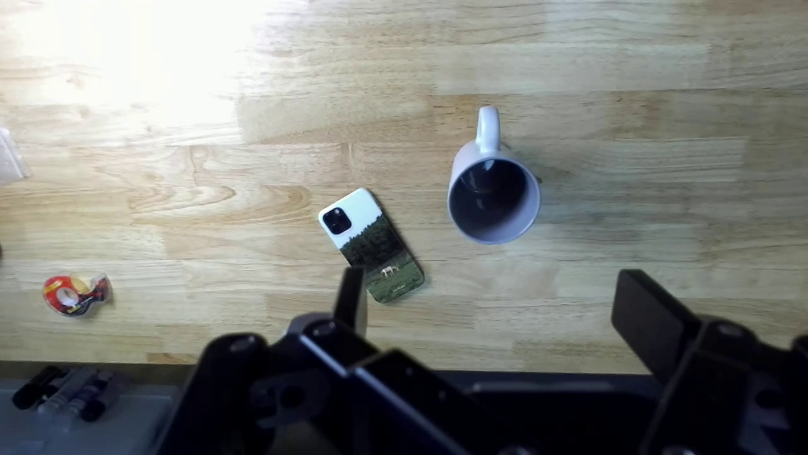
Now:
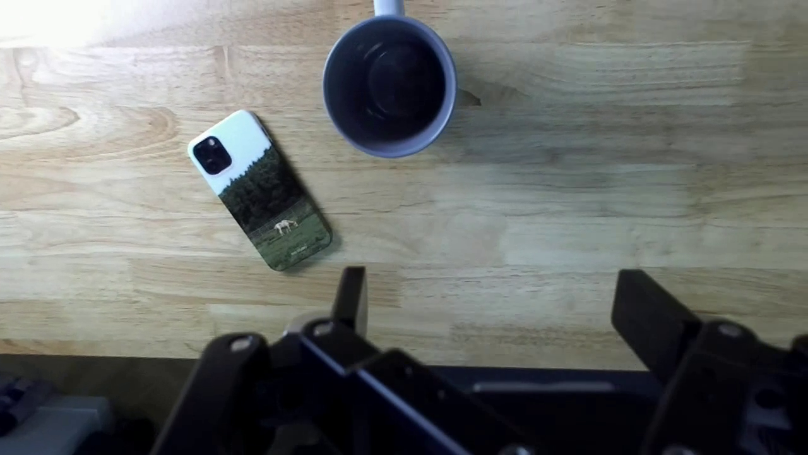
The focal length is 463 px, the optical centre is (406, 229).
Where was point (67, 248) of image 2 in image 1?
[219, 286]
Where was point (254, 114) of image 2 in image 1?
[369, 190]
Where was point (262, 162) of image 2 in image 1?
[374, 225]
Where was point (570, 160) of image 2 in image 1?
[609, 221]
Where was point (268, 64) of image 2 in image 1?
[382, 155]
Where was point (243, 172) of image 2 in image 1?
[360, 232]
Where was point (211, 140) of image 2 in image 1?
[336, 210]
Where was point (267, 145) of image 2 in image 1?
[379, 213]
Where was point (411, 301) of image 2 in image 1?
[482, 324]
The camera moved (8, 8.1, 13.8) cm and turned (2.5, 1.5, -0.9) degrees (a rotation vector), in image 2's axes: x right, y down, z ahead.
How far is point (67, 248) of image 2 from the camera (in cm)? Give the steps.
In image 1: (219, 286)
Lens distortion: small
With the camera's turn undone = (219, 286) rotated by (-2.5, -1.5, 0.9) degrees = (202, 304)
Shift in x = 202 - 67 = 135 px
Pixels from centre = 202 - 406 = -204 px
Depth = (focal length * move right - pixels from centre * move ahead) / shift = (463 * 8 - (-204) * 13.8) / 135 = (3704 - (-2815.2)) / 135 = 6519.2 / 135 = 48.3 cm
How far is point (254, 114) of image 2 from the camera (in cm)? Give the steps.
In image 1: (369, 190)
Lens distortion: small
With the camera's turn undone = (369, 190) rotated by (-2.5, -1.5, 0.9) degrees = (357, 210)
Shift in x = 357 - 254 = 103 px
Pixels from centre = 357 - 406 = -49 px
Depth = (focal length * move right - pixels from centre * move ahead) / shift = (463 * 8 - (-49) * 13.8) / 103 = (3704 - (-676.2)) / 103 = 4380.2 / 103 = 42.5 cm
